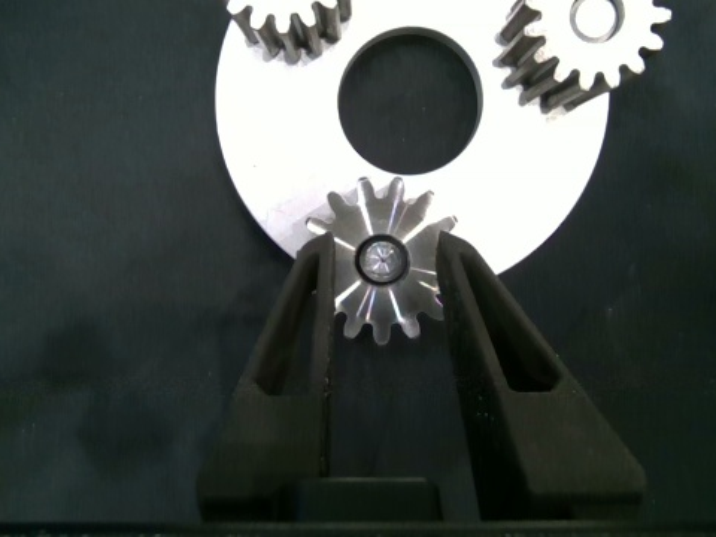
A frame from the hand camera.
the white disc located at 542,164 / the larger gear located at 381,279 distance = 7.6 cm
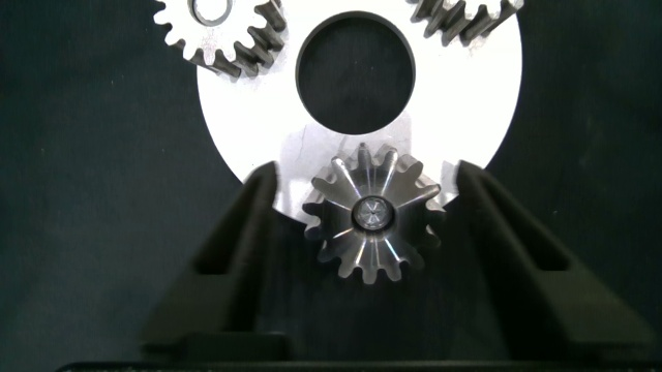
the larger gear located at 373,211 / the spot at pixel 543,306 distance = 5.5 cm
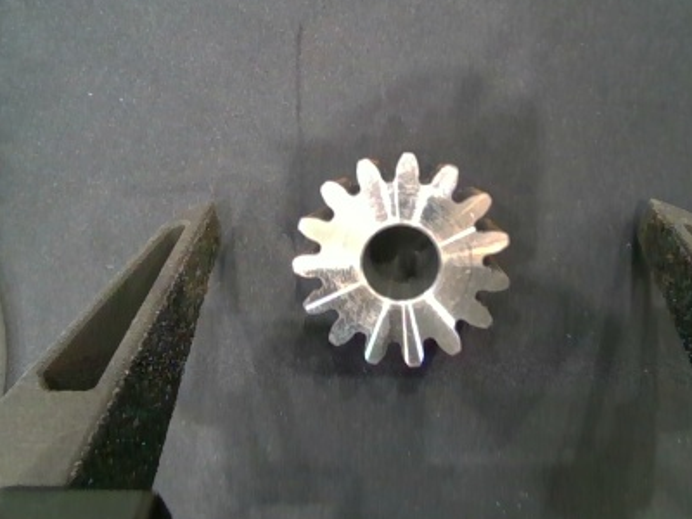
the spot at pixel 571,360 / the smaller gear located at 402,262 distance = 5.1 cm
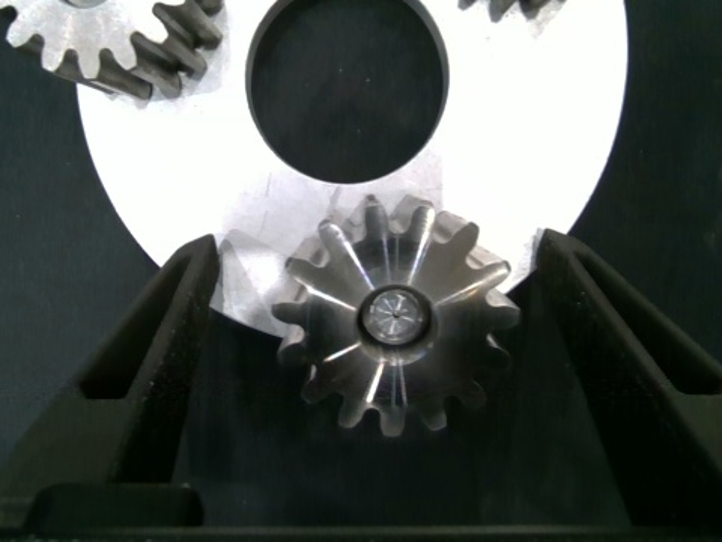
the white round plate located at 551,166 / the spot at pixel 447,356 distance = 5.7 cm
